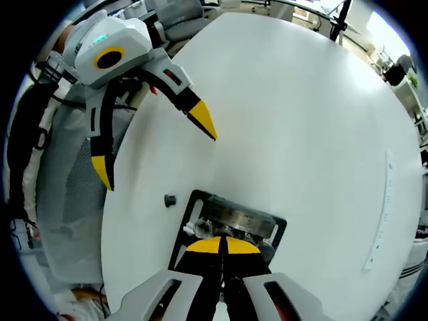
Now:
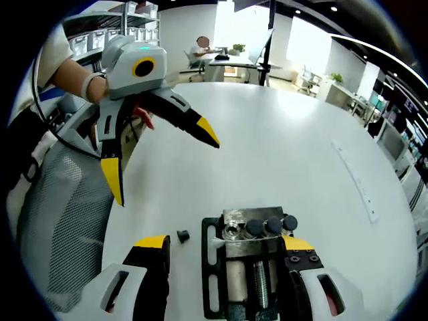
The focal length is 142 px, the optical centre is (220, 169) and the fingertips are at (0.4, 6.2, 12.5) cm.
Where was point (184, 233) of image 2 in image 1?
[171, 199]
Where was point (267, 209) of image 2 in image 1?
[258, 219]
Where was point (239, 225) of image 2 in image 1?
[213, 225]
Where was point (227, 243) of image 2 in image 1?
[195, 236]
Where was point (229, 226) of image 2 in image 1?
[203, 222]
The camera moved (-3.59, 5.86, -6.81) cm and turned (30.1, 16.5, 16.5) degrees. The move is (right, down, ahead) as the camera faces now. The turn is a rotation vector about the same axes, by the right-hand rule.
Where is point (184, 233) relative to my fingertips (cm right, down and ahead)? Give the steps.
In image 1: (171, 199)
Lens distortion: small
With the camera's turn undone = (171, 199) rotated by (-30.1, -16.5, -16.5) degrees = (118, 347)
Shift in y = 347 - 233 = 114 px
Pixels from centre = 347 - 169 = 178 px
Depth = (focal length * move down - pixels from centre * move ahead) / shift = (142 * 5.86 - 178 * (-6.81)) / 114 = (832.12 - (-1212.18)) / 114 = 2044.3 / 114 = 17.9 cm
Right of the camera: about -4.9 cm
Down from the camera: about 8.9 cm
From the fingertips = (right, down, depth) - fingertips = (-4.9, 8.9, 17.9) - (0.4, 6.2, 12.5) = (-5.3, 2.7, 5.4) cm
Between the fingers? no
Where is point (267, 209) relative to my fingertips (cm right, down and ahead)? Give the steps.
In image 1: (258, 219)
Lens distortion: small
With the camera's turn undone = (258, 219) rotated by (-30.1, -16.5, -16.5) degrees = (252, 312)
Shift in y = 312 - 209 = 103 px
Pixels from centre = 312 - 169 = 143 px
Depth = (focal length * move down - pixels from centre * move ahead) / shift = (142 * 5.86 - 143 * (-6.81)) / 103 = (832.12 - (-973.83)) / 103 = 1805.95 / 103 = 17.5 cm
Right of the camera: about 6.3 cm
Down from the camera: about 5.3 cm
From the fingertips = (right, down, depth) - fingertips = (6.3, 5.3, 17.5) - (0.4, 6.2, 12.5) = (5.9, -0.9, 5.0) cm
Between the fingers? no
